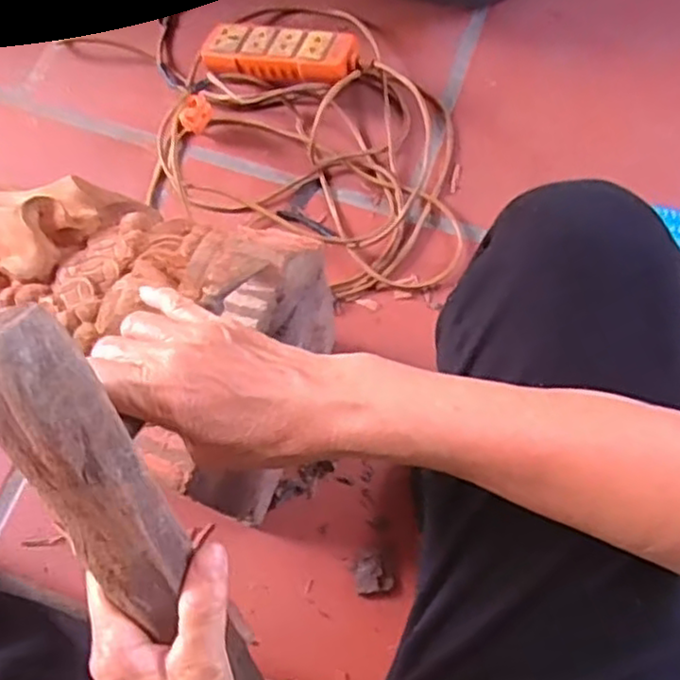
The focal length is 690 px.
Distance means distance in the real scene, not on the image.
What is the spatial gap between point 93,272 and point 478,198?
463mm

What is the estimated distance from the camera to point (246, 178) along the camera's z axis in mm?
831

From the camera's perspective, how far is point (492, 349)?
372 mm

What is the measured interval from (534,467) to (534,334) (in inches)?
3.02

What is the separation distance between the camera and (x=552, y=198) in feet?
1.185

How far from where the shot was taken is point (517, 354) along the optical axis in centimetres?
36.3

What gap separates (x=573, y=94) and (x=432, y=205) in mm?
238

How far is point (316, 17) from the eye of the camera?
0.884m

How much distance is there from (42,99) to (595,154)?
68.7cm

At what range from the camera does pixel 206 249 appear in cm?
46.9

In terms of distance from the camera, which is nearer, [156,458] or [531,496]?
[531,496]

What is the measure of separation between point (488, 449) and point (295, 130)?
611mm

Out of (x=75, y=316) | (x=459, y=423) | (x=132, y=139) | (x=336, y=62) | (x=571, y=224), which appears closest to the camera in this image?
(x=459, y=423)

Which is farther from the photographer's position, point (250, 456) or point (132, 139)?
point (132, 139)

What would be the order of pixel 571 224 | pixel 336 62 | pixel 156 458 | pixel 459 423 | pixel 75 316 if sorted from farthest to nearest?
pixel 336 62, pixel 75 316, pixel 156 458, pixel 571 224, pixel 459 423

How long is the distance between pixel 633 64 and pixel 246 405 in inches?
29.01

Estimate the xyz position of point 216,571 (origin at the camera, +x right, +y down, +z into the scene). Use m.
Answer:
(-0.060, 0.114, 0.340)

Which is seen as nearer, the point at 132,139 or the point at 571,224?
the point at 571,224

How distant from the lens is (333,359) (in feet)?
1.133

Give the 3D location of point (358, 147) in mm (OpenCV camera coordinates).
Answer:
(22, -228, 821)

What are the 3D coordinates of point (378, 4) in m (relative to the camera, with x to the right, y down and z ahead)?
(0.049, -0.429, 0.885)

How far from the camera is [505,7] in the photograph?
871 millimetres

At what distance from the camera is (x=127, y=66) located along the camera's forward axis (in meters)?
0.886
